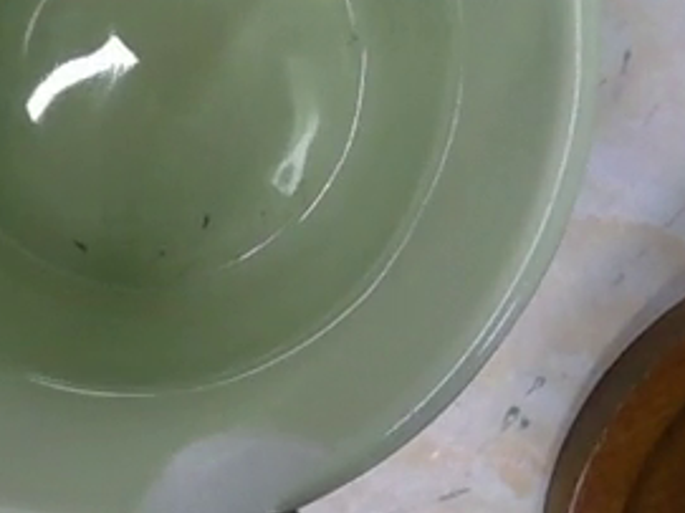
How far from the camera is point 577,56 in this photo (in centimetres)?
10.1

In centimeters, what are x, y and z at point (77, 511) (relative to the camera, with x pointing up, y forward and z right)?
(-2.4, 9.9, -2.5)

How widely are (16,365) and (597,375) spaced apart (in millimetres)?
117

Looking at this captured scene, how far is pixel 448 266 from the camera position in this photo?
10.7 centimetres

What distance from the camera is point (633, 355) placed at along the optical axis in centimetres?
20.3

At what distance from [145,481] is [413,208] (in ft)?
0.128

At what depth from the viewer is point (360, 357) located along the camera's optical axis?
109mm

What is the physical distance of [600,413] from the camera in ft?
0.660

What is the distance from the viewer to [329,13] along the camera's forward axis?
164 millimetres

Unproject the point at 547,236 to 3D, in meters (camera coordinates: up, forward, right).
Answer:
(0.002, 0.102, 0.017)

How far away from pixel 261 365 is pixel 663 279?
10.6 cm

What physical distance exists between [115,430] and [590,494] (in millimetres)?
111

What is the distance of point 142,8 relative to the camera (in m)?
0.162

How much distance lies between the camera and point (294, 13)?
0.541ft

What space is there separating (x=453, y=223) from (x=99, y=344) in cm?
5.2

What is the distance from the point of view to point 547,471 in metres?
0.208

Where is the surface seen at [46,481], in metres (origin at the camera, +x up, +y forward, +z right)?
(-0.022, 0.102, -0.029)
